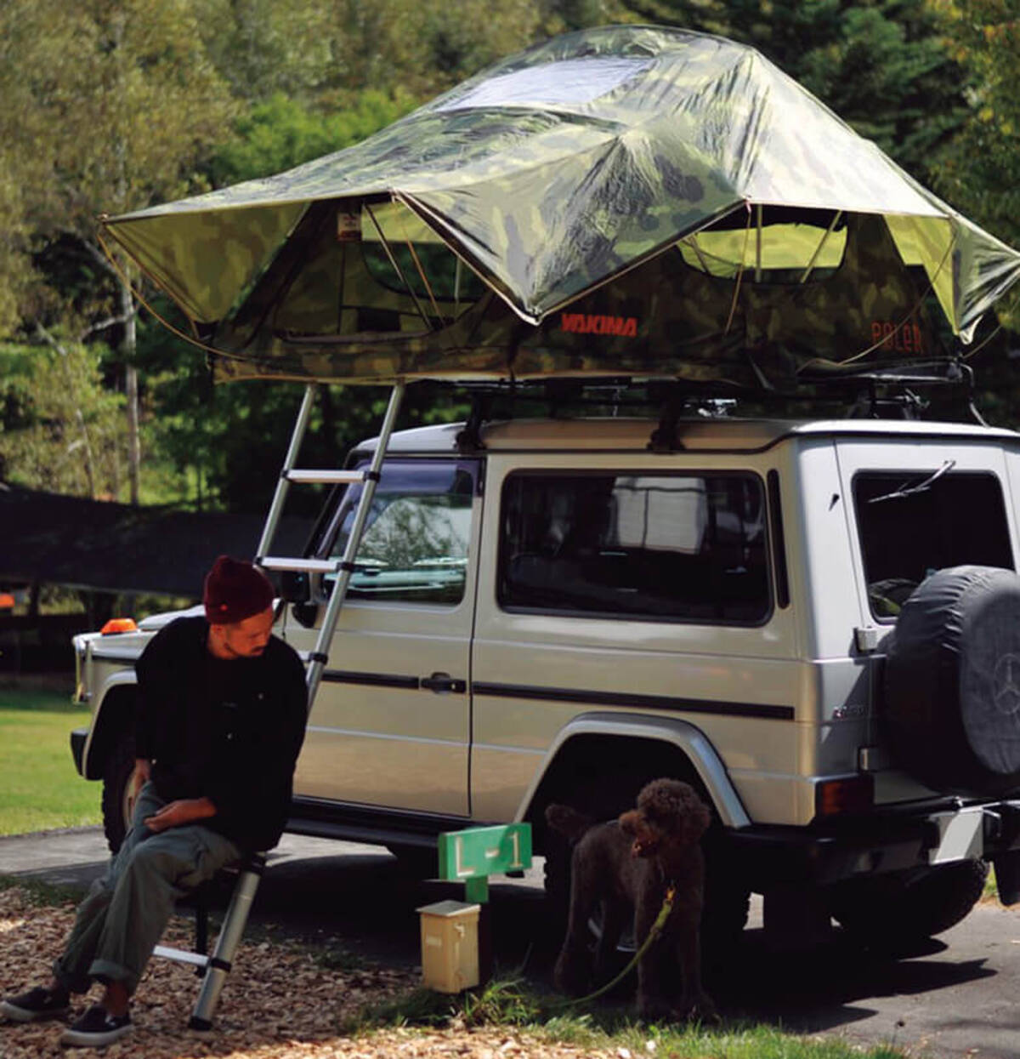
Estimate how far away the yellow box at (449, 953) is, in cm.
1339.8
